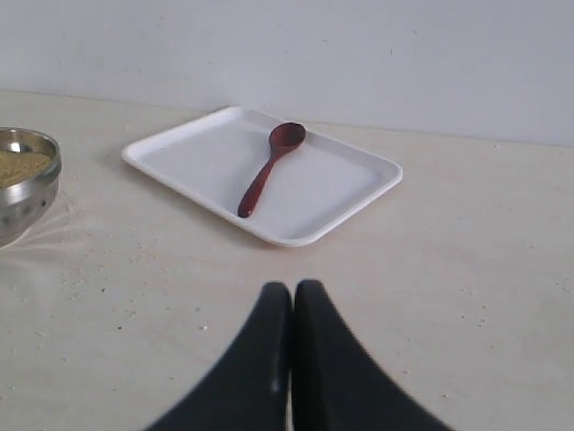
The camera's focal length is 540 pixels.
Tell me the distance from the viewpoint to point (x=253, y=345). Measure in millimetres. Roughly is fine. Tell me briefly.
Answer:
About 90 mm from the camera.
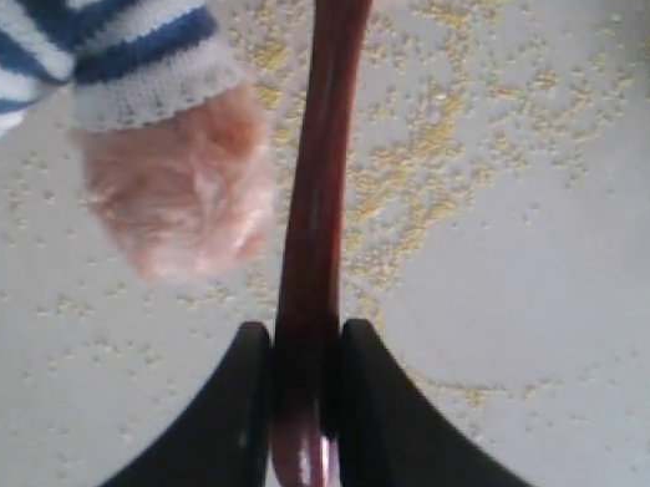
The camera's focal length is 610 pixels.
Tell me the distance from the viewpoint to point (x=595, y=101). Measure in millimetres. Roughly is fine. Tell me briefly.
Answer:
About 234 mm from the camera.
